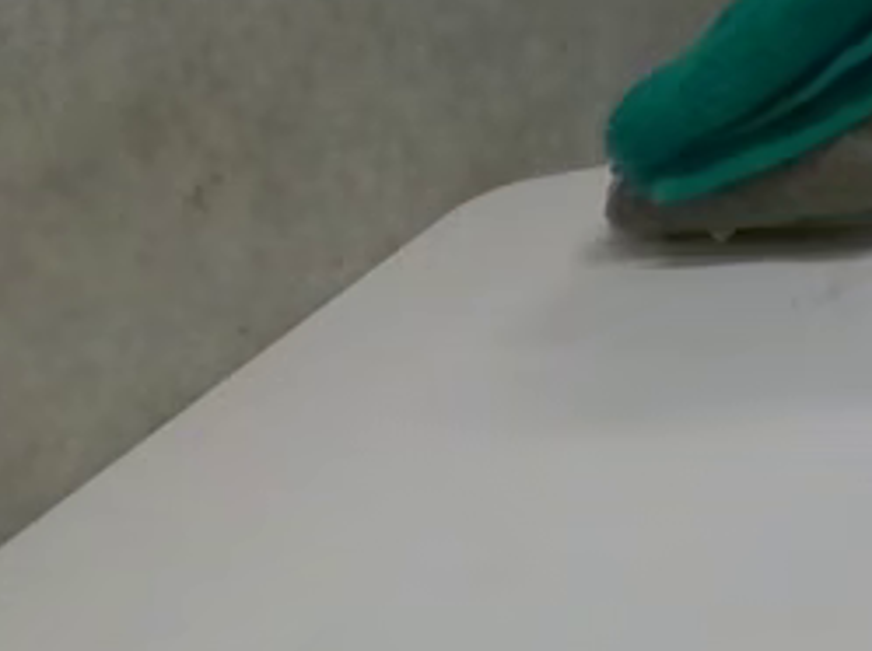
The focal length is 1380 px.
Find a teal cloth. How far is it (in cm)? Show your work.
Location: (807, 54)
Edge pixels: (735, 1), (829, 140)
Apparent size = sqrt((829 - 735)^2 + (140 - 1)^2) = 168 px
True size: about 7.7 cm
Depth = focal length * true size / apparent size = 1380 * 7.7 / 168 = 63.2 cm
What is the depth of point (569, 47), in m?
1.11
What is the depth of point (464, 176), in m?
1.02
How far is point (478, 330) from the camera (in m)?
0.74
